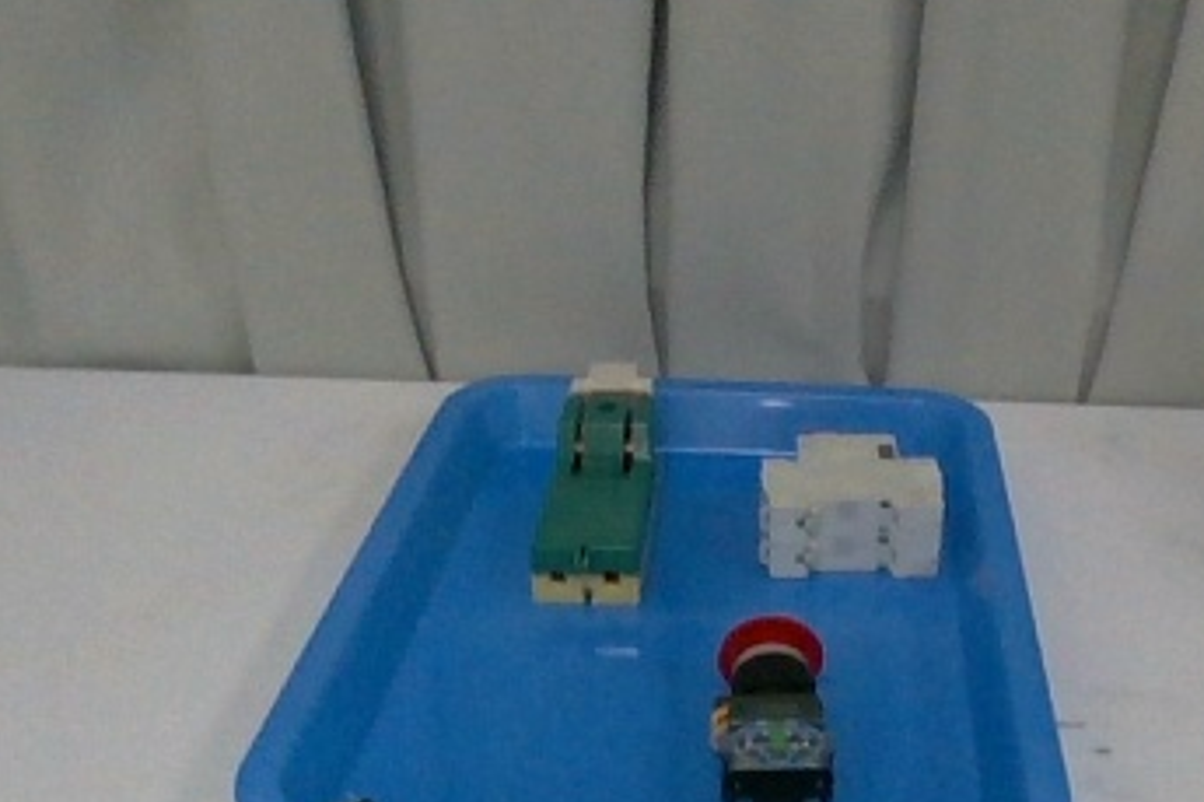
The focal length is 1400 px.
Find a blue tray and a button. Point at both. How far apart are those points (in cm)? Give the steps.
Blue tray: pixel (442, 719), depth ≈ 50.6 cm
Button: pixel (771, 719), depth ≈ 46.2 cm
Difference across the image ≈ 12.1 cm
Depth difference = 50.6 − 46.2 = 4.4 cm
Straight-line distance = √(difference across the image² + depth difference²) = √(12.1² + 4.4²) = 12.9 cm
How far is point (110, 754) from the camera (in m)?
0.485
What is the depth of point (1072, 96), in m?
0.645
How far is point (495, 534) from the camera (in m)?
0.616
